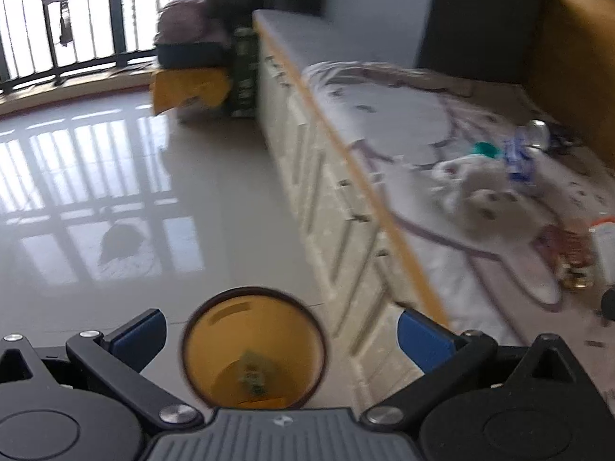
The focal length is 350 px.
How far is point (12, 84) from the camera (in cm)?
162.7
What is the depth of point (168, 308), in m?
0.883
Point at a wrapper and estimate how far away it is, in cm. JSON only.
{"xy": [570, 254], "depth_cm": 31.3}
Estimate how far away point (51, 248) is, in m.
0.994
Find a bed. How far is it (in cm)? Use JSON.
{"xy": [377, 113], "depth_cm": 53.5}
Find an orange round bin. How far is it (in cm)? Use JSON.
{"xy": [253, 351], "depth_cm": 75.6}
